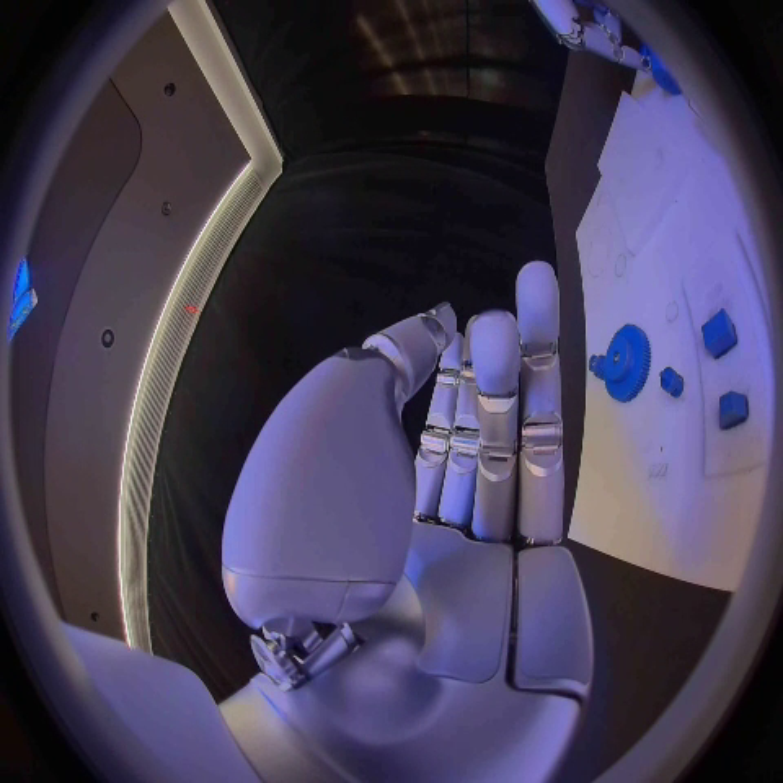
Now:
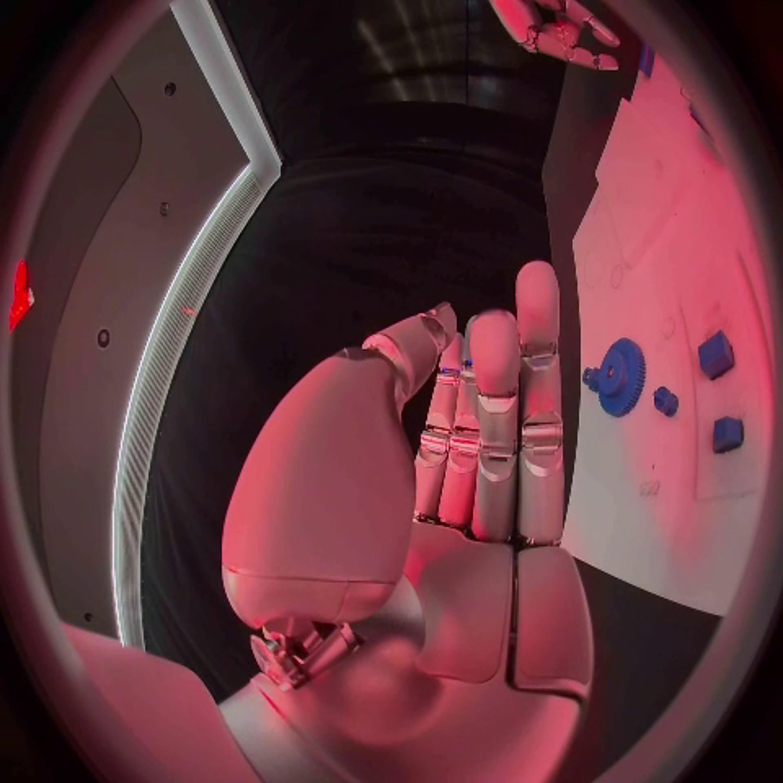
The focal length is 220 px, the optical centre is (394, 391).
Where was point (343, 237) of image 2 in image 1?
[345, 232]
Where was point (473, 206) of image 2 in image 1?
[476, 199]
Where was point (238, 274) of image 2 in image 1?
[241, 272]
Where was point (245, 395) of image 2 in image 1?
[249, 391]
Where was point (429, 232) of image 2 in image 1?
[432, 226]
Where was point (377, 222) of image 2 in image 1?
[379, 217]
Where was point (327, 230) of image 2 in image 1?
[329, 226]
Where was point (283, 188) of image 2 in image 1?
[284, 184]
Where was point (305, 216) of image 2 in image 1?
[307, 212]
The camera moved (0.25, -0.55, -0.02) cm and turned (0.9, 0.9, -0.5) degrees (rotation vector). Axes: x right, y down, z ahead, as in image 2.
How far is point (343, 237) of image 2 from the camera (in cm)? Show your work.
Match in image 1: (345, 232)
Lens distortion: too large to triangulate
Depth ≈ 88.6 cm
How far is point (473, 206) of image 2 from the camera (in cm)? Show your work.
Match in image 1: (476, 199)
Lens distortion: too large to triangulate
Depth ≈ 81.0 cm
